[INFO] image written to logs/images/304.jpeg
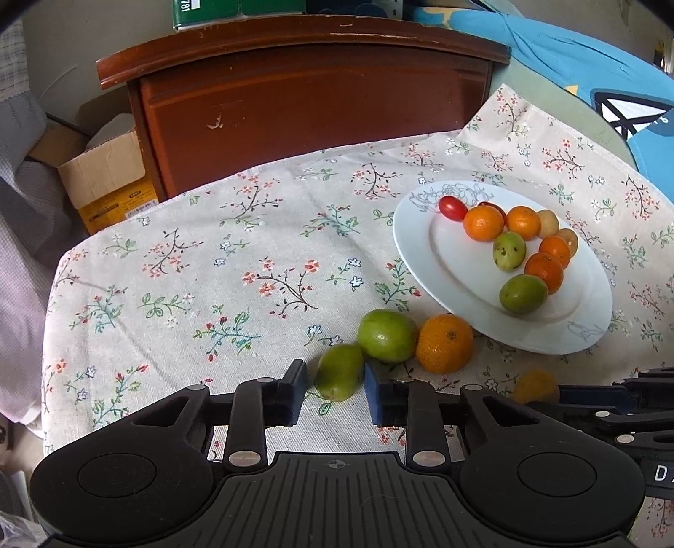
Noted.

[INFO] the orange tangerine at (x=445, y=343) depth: 15.8 centimetres
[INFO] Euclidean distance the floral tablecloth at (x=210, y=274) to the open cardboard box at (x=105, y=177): 27.1 centimetres
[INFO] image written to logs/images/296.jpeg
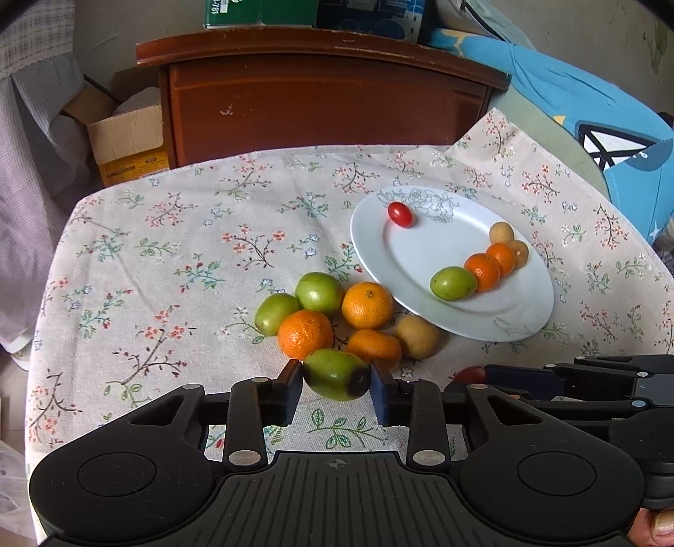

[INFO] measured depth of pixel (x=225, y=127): 31.0 centimetres
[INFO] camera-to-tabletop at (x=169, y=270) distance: 22.9 centimetres
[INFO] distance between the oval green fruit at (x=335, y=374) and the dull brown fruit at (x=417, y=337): 7.6 centimetres
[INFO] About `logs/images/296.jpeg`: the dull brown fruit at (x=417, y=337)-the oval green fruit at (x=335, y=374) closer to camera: the oval green fruit
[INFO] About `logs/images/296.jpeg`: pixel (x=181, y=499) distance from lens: 4.5 centimetres
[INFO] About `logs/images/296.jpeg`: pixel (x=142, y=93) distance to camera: 44.9 centimetres
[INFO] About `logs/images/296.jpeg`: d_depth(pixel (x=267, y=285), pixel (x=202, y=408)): 14.5 centimetres
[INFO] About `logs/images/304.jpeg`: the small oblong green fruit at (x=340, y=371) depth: 15.3 centimetres
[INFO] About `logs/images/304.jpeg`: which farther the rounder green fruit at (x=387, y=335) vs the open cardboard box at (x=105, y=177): the open cardboard box
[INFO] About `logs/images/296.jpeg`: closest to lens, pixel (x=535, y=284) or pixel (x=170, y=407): pixel (x=170, y=407)
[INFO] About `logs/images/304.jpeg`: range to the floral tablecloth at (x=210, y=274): 22.1 centimetres
